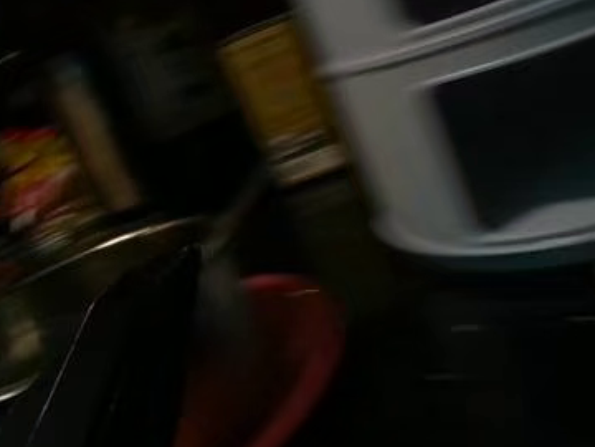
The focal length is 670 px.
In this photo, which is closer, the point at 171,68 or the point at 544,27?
the point at 544,27

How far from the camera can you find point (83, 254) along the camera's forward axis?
1.067ft

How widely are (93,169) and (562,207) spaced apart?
1.365ft

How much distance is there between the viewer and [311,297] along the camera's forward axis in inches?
12.55

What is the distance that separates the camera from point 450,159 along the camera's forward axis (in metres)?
0.304

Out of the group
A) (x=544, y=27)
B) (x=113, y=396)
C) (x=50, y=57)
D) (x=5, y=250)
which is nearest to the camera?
(x=113, y=396)

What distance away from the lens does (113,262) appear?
32.0 centimetres

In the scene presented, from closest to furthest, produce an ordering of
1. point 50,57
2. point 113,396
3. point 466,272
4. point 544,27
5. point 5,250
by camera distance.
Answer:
point 113,396 → point 544,27 → point 466,272 → point 50,57 → point 5,250

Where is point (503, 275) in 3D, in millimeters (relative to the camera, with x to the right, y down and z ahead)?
(97, 24, 314)

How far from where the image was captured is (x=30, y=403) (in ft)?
0.244

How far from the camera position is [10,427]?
0.072 m

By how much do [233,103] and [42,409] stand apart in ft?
1.799

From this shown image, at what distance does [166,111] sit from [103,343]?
50.9 centimetres

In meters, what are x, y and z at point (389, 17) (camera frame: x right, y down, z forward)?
(0.040, -0.091, 0.286)

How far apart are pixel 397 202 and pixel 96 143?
32.0 centimetres

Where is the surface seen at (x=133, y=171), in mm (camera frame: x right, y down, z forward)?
(-139, -45, 574)

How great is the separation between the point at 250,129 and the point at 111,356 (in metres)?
0.544

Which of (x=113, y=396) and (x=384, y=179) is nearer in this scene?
(x=113, y=396)

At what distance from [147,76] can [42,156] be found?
0.418 meters

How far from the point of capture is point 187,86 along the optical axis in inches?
22.68

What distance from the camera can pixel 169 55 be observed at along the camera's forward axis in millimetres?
566

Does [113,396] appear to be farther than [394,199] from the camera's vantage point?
No

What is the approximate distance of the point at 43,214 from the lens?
88.3 centimetres
